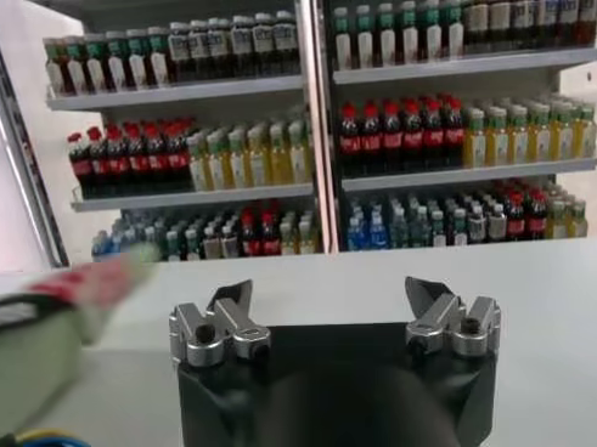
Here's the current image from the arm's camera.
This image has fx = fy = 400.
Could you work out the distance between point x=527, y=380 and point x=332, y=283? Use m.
The estimated distance from point x=332, y=283 to point x=527, y=380 is 0.258 metres.
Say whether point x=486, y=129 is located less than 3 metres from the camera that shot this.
Yes.
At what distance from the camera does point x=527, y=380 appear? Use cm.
From the lens, point x=527, y=380 is about 31.5 centimetres away.
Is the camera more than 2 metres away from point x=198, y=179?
No.
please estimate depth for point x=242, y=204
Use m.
The z-distance from the camera to point x=242, y=204 is 1.713 metres.
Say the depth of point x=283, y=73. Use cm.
Point x=283, y=73 appears at a camera distance of 138.7 centimetres.
